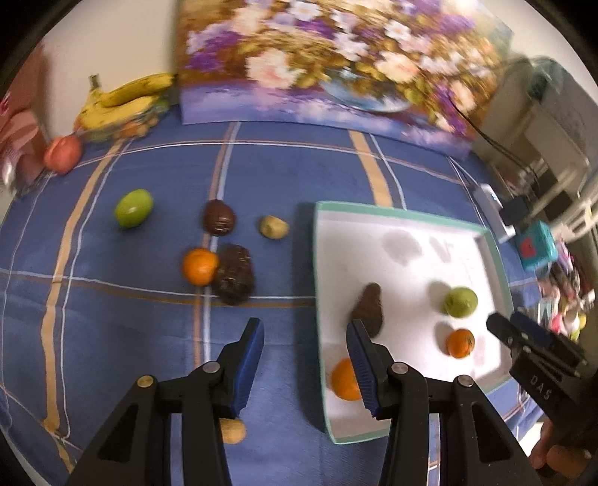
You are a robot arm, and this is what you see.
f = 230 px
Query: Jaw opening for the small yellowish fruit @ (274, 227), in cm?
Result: 2.3cm
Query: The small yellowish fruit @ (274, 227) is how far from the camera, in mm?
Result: 224mm
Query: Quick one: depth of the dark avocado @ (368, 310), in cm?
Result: 19.2cm
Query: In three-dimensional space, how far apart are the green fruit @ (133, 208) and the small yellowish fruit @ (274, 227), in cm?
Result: 16.3cm
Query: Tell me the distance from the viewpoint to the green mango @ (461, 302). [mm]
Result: 206mm
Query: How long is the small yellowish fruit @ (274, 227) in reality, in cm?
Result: 3.4cm
